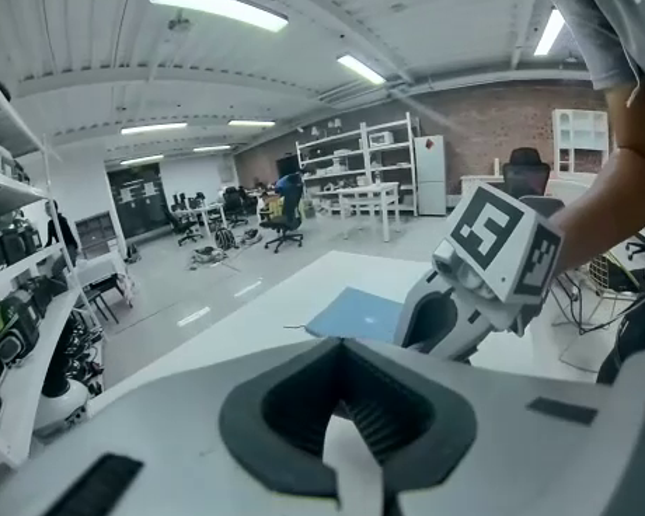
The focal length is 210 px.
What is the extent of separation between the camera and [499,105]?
2595 mm

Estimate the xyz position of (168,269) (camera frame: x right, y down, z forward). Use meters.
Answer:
(-2.688, 0.252, 3.315)

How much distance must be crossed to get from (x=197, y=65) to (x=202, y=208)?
3.277 m

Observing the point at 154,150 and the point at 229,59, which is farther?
the point at 154,150

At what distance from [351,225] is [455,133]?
2.883 meters

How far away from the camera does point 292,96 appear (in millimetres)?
3473

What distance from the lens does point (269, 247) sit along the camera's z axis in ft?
11.750

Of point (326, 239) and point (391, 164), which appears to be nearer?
point (326, 239)

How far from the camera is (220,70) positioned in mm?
2379

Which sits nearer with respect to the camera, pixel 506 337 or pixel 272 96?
pixel 506 337

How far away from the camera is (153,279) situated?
2.983m

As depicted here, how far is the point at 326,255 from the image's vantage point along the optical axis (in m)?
0.752

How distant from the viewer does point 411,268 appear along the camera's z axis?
0.574m

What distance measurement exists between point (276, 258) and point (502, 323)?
3.094 metres

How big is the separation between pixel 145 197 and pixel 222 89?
4293mm

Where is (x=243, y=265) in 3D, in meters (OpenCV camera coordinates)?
(-1.171, 0.124, 3.057)

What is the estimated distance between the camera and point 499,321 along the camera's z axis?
0.131 m

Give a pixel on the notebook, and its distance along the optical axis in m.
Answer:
[359,314], 0.419 m
